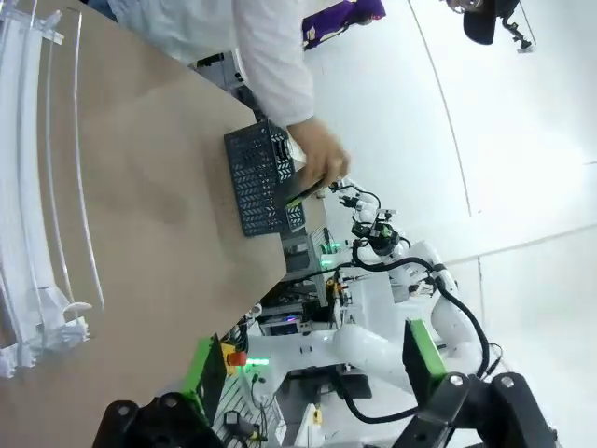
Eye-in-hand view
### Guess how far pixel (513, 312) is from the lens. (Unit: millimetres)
Roughly 4085 millimetres from the viewpoint.

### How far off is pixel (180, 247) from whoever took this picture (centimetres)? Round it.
Roughly 56 centimetres from the viewpoint.

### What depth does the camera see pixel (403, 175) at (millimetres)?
Roughly 4504 millimetres.

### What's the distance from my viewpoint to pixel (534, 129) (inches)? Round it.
Close to 149 inches.

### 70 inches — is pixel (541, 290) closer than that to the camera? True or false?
false

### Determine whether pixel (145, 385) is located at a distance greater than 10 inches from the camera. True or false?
true

